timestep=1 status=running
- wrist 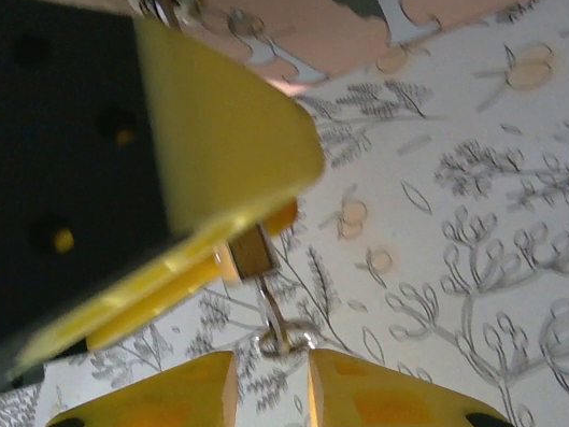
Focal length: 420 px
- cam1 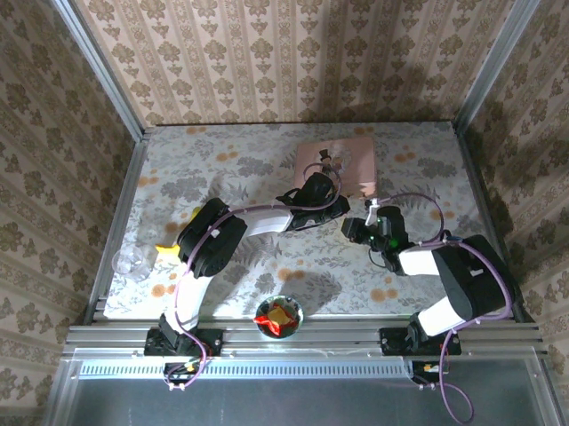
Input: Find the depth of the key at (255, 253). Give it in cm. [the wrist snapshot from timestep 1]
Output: 8.0 cm
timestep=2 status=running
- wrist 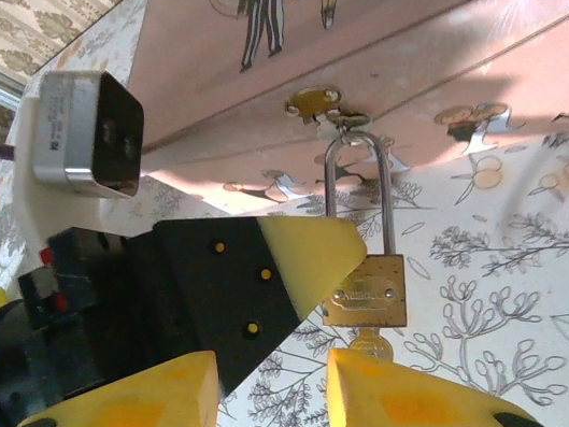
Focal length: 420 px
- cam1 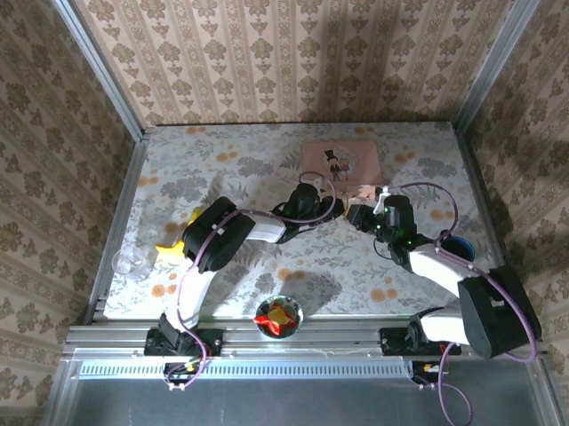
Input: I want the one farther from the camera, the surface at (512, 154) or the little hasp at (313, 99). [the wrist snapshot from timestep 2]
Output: the surface at (512, 154)
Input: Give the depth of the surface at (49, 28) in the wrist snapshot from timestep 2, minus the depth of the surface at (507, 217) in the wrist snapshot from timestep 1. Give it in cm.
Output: 51.0 cm
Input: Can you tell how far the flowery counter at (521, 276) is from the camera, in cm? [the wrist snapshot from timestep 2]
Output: 16.1 cm
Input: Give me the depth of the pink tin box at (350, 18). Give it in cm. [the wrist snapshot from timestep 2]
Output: 14.0 cm
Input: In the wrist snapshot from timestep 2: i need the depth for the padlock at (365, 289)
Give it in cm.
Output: 14.9 cm
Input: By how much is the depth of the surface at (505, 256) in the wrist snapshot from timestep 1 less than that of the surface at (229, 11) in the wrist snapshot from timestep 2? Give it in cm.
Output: 7.6 cm
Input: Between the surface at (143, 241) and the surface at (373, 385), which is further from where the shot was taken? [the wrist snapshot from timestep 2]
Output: the surface at (143, 241)
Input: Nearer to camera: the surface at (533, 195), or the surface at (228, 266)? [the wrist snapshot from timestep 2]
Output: the surface at (228, 266)
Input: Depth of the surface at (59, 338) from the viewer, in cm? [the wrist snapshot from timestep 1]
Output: 6.5 cm
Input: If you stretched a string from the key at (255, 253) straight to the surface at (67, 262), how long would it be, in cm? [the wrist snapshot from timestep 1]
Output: 3.5 cm
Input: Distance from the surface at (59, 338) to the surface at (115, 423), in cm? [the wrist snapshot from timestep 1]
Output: 1.6 cm
